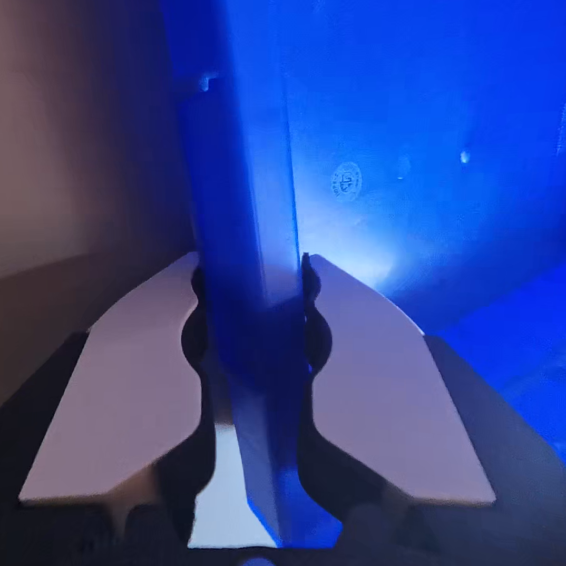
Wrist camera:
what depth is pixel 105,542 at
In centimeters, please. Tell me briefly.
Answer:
Pixel 105,542 appears at a camera distance of 6 centimeters.
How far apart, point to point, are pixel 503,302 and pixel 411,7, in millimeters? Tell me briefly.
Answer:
distance from pixel 503,302 to pixel 411,7 is roughly 170 millimeters
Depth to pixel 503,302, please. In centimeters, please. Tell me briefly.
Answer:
The distance from the camera to pixel 503,302 is 26 centimeters.
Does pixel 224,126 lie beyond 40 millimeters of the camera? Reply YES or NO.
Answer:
YES.
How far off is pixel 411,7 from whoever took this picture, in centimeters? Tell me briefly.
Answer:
The camera sees pixel 411,7 at a depth of 17 centimeters.
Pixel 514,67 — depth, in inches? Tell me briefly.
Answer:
The range from the camera to pixel 514,67 is 9 inches.
